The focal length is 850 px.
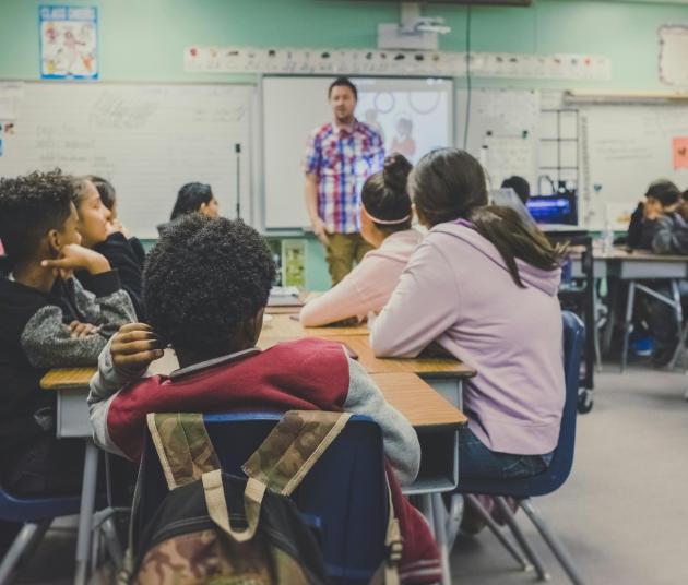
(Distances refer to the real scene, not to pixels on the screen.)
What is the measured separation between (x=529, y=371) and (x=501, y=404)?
0.33 ft

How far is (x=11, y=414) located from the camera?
1.87 m

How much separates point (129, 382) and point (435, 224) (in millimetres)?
1131

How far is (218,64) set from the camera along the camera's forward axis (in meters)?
6.05

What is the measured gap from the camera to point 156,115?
598 centimetres

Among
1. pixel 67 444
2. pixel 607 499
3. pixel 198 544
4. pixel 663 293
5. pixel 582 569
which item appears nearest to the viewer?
pixel 198 544

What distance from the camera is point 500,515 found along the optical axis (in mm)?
2600

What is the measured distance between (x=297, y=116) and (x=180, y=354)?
5.12 meters

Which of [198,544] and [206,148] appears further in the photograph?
[206,148]

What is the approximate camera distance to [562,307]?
15.4ft

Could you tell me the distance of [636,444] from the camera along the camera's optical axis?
12.5 feet

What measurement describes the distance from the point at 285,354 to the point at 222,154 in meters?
5.14

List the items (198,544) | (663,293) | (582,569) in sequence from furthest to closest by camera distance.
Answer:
1. (663,293)
2. (582,569)
3. (198,544)

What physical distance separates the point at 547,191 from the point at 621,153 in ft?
2.33

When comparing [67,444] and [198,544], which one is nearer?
[198,544]

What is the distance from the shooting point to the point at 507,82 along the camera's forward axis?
6453mm

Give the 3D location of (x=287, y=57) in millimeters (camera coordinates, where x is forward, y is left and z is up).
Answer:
(6086, 402, 1680)

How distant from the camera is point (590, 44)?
660 cm

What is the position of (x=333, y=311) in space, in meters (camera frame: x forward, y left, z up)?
(2.56, 0.03, -0.06)

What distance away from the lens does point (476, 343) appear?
2.01 meters

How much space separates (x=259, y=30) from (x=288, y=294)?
132 inches

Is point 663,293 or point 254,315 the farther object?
point 663,293

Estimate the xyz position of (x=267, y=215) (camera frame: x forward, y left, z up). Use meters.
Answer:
(6.12, 0.55, 0.55)
